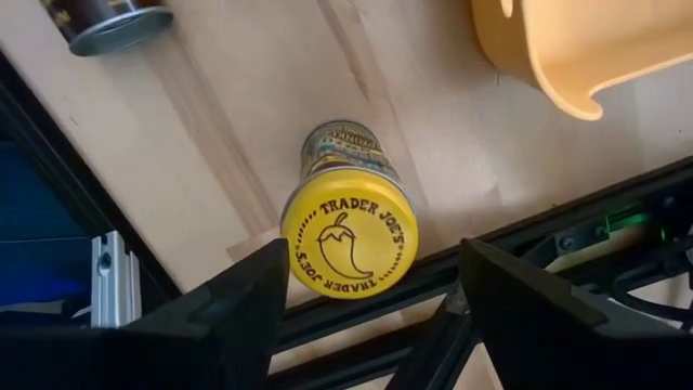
> distance from camera to the yellow-lidded jar seen at (349, 234), in millimetres? Tell me briefly.
Roughly 114 millimetres from the viewpoint.
> Are the camera and the point at (520, 78) separated by more than 300 millimetres? Yes or no?
No
> Can you tell me which is farther away, the point at (306, 247) or the point at (129, 176)? Answer in a sentence.
The point at (129, 176) is the more distant one.
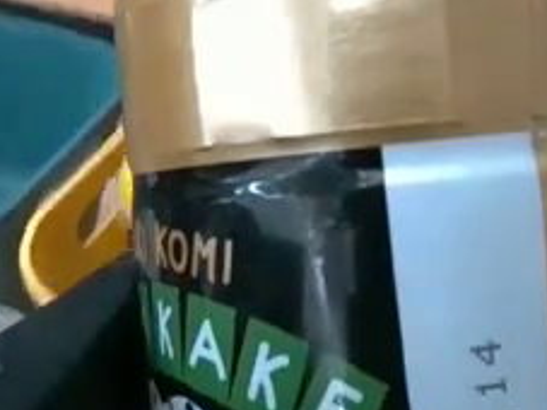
> distance from camera to the spice jar seen at (360, 191), in millimetres? Tell me briefly.
Roughly 68 millimetres from the viewpoint.
> Are the camera and the point at (521, 225) separated by more than 31 millimetres? Yes or no?
Yes
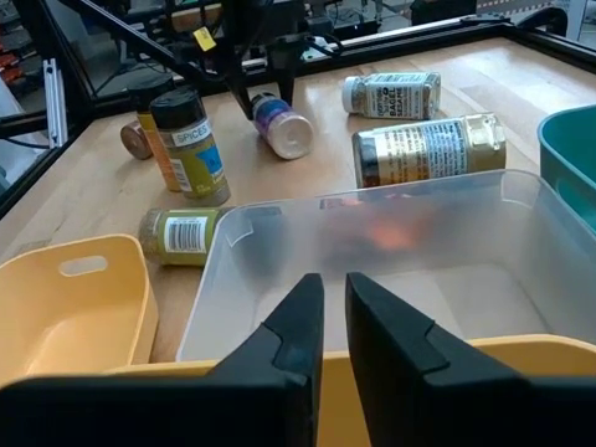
> distance from camera to the point at (595, 109), in millimetres? Tell me briefly.
Roughly 279 millimetres from the viewpoint.
> Are the camera and the point at (82, 158) separated by more than 320 millimetres? Yes or no?
Yes
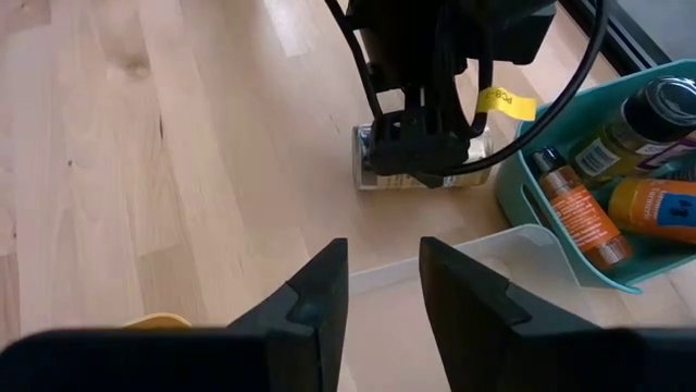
> distance from camera to the point at (554, 182), in millimetres? Tell me briefly.
Roughly 293 millimetres from the viewpoint.
> Are the camera and the point at (220, 342) separated by more than 77 millimetres? Yes or no?
No
